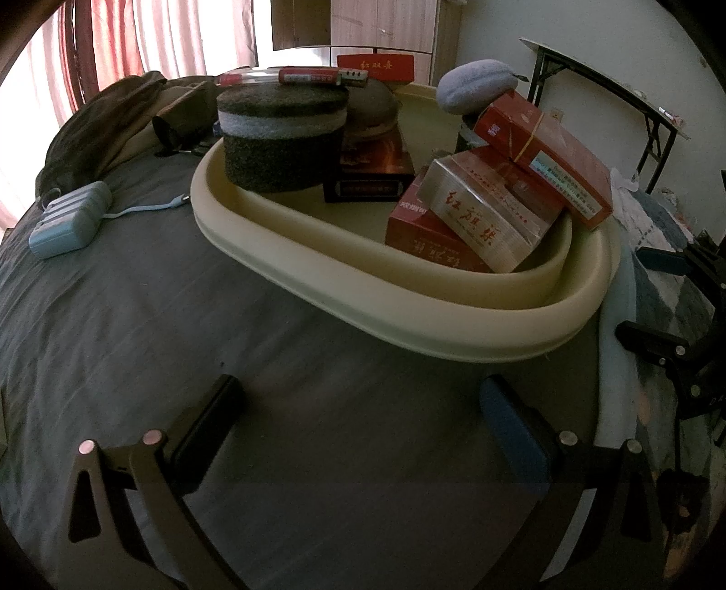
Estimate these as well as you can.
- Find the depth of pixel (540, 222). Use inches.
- 3.5 in
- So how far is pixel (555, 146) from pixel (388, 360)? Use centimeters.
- 12.4 cm
